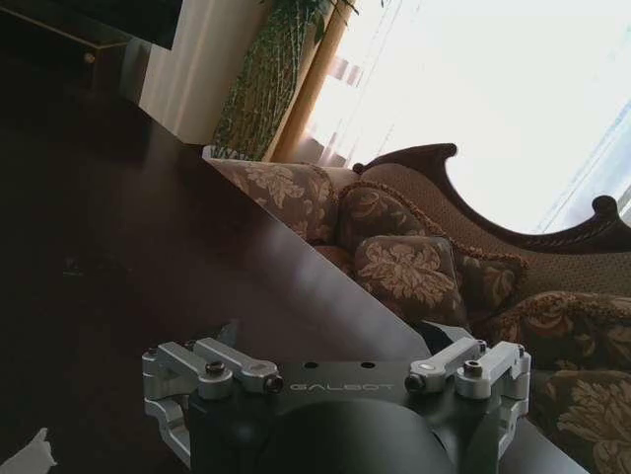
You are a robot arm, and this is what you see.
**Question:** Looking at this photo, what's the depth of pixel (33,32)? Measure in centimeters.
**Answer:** 172.4 cm

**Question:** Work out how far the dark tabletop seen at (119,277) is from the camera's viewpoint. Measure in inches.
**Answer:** 10.6 in

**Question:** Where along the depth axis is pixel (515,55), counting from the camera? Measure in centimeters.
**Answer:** 182.3 cm

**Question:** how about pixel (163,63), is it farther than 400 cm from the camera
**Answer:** no

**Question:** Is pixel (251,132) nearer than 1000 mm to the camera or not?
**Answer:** no

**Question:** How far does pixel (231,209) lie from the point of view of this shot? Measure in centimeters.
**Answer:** 43.6 cm

